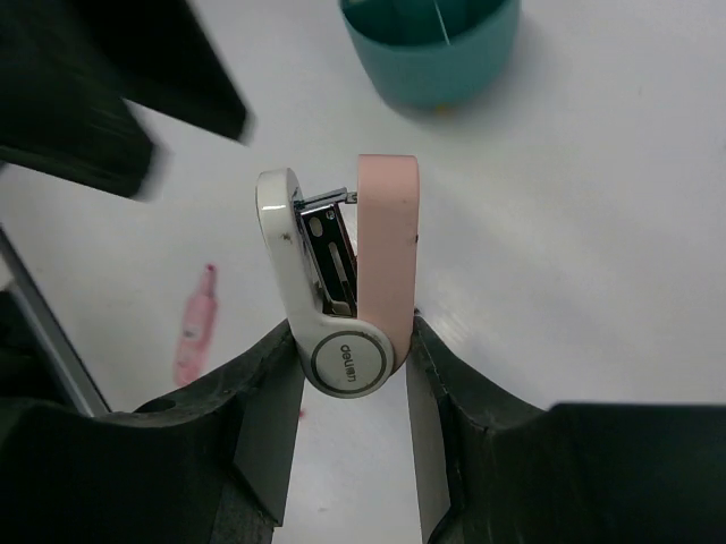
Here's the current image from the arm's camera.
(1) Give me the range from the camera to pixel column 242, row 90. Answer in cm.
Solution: 47.1 cm
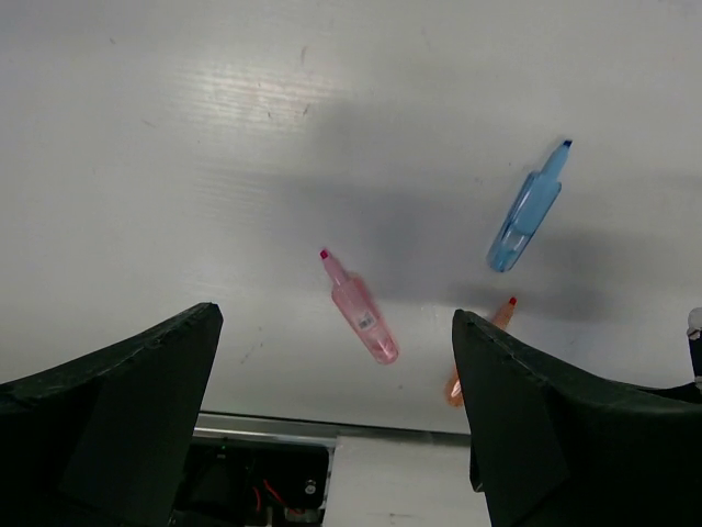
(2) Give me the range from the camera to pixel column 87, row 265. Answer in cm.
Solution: 34.5 cm
